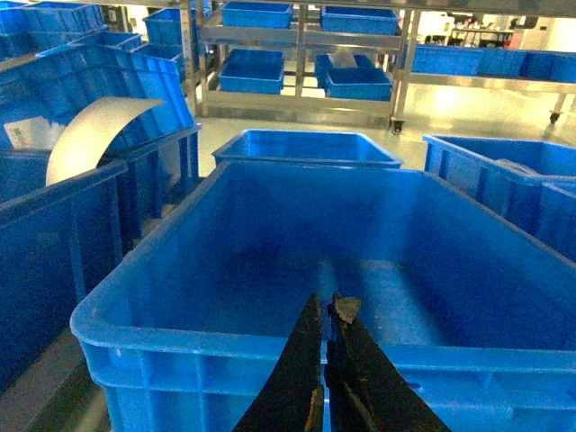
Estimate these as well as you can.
Of the spot at pixel (115, 287) and the curved pale sheet located at (94, 135), which has the smaller depth? -> spot at pixel (115, 287)
distance camera the spot at pixel (134, 393)
Give it in mm. -> 182
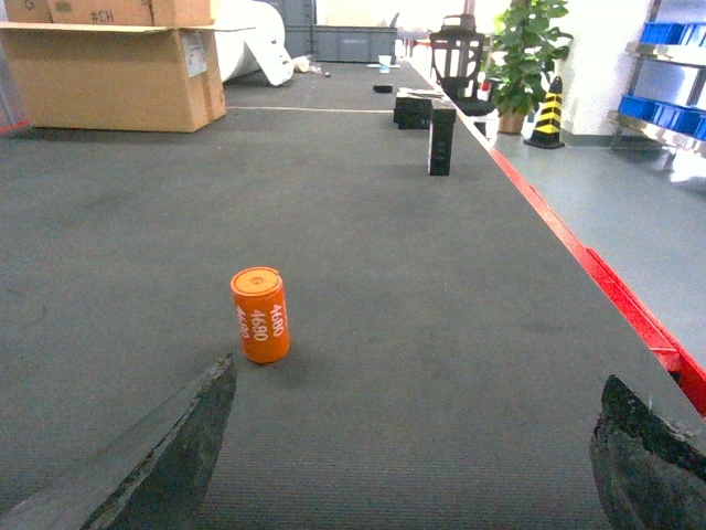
Of the spot at pixel (161, 476) and the orange cap located at (260, 314), which has the smaller depth? -> spot at pixel (161, 476)
distance camera the spot at pixel (474, 417)
Give it in mm. -> 372
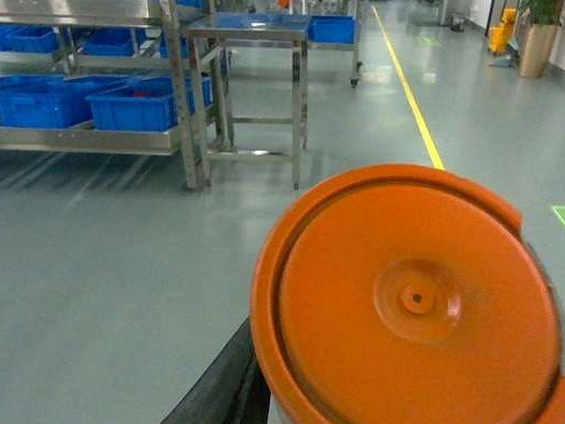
distance camera the orange cap located at (412, 314)
Give it in mm. -> 66
